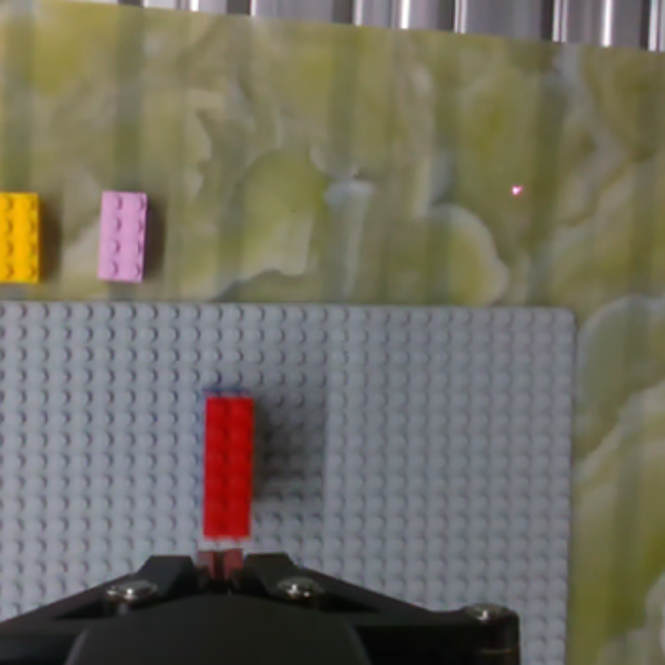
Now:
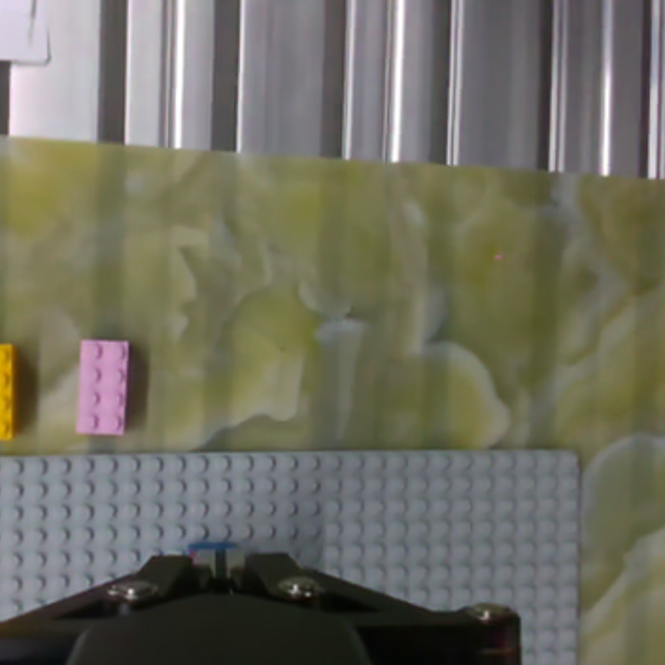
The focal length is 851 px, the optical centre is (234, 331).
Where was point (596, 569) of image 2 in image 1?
[589, 422]
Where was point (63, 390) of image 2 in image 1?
[85, 242]
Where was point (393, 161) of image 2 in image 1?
[403, 28]
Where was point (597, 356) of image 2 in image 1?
[595, 219]
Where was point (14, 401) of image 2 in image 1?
[39, 248]
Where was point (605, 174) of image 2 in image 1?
[606, 45]
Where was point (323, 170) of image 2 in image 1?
[335, 36]
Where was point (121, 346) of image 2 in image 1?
[140, 198]
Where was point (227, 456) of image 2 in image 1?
[240, 307]
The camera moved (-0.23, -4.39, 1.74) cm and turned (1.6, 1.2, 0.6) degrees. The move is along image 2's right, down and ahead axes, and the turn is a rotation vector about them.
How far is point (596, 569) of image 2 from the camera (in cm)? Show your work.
Match in image 1: (589, 422)
Lens distortion: small
With the camera's turn undone = (589, 422) rotated by (-1.6, -1.2, -0.6) degrees = (570, 442)
Disparity in y = 442 - 569 = -127 px
Pixels from centre = 442 - 331 = 111 px
Depth = (focal length * move down - pixels from centre * move ahead) / disparity = (851 * (-4.39) - 111 * 1.74) / (-127) = (-3735.89 - 193.14) / (-127) = -3929.03 / (-127) = 30.9 cm
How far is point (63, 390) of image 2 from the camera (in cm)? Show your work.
Match in image 1: (85, 242)
Lens distortion: small
With the camera's turn undone = (85, 242) rotated by (-1.6, -1.2, -0.6) degrees = (66, 267)
Disparity in y = 267 - 390 = -123 px
Pixels from centre = 267 - 331 = -64 px
Depth = (focal length * move down - pixels from centre * move ahead) / disparity = (851 * (-4.39) - (-64) * 1.74) / (-123) = (-3735.89 - (-111.36)) / (-123) = -3624.53 / (-123) = 29.5 cm
